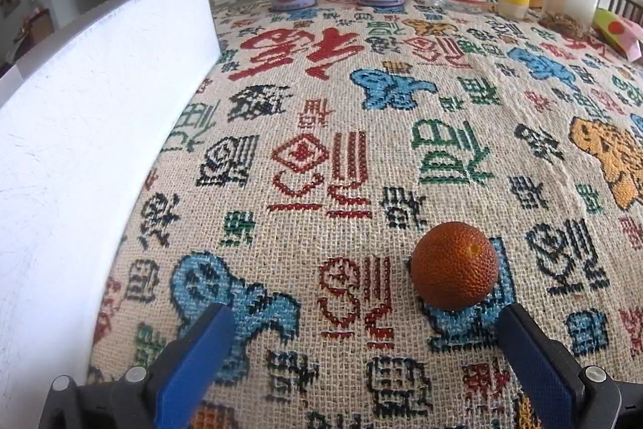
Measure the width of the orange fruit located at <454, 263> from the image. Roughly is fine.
3 centimetres

